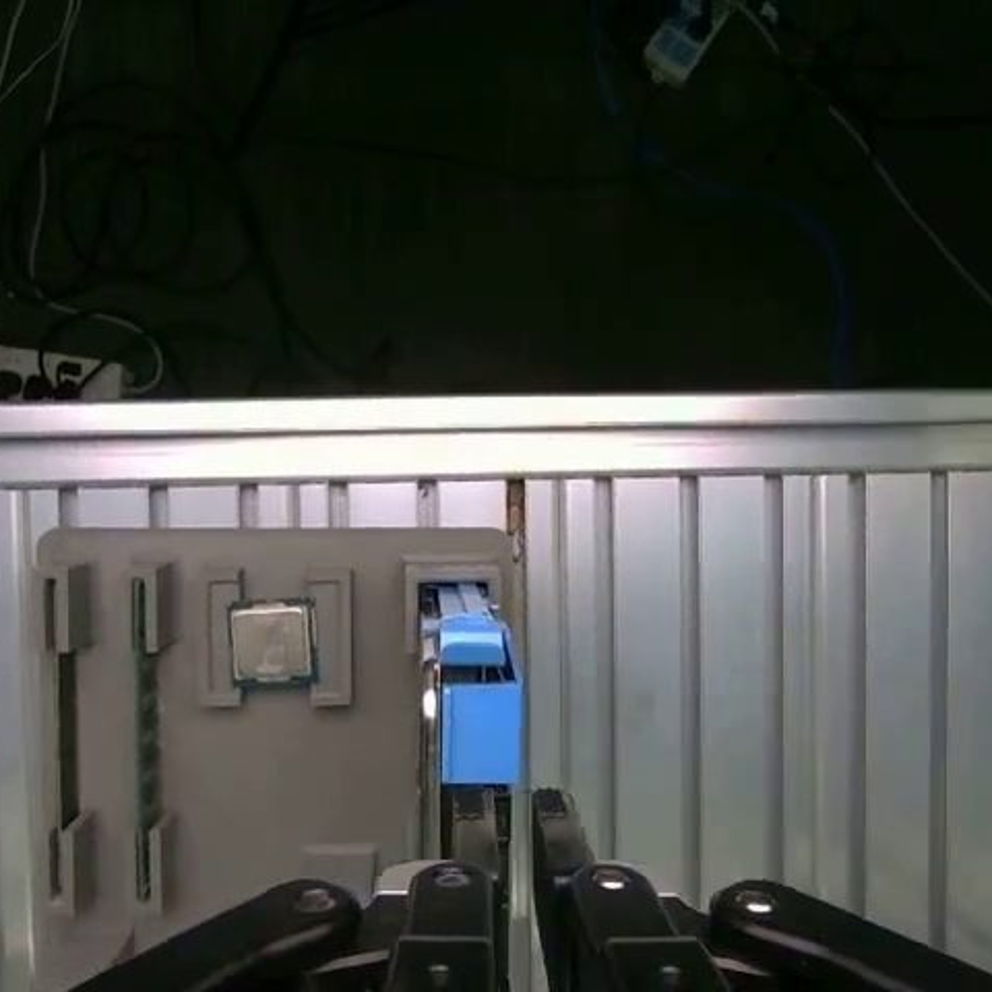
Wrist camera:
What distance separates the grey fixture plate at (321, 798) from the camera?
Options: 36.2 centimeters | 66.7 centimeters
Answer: 36.2 centimeters
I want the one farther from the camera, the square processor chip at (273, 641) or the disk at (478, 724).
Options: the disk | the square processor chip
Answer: the square processor chip
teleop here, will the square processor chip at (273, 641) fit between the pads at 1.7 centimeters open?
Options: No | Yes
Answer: No
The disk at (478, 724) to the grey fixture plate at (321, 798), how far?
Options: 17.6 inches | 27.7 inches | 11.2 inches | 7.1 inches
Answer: 7.1 inches
